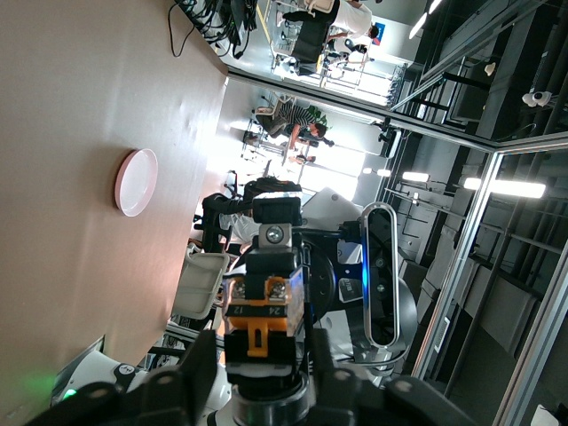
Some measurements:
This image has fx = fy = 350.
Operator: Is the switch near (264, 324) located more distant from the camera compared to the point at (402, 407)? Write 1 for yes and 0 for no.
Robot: 1
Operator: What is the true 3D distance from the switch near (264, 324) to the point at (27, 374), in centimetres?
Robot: Estimated: 81.1 cm.
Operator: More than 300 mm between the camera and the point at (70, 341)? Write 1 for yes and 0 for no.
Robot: 1
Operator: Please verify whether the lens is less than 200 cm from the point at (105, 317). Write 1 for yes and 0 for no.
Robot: 1
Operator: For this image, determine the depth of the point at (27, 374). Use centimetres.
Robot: About 70.7 cm from the camera.
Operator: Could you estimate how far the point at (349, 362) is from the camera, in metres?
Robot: I'd estimate 0.385 m.
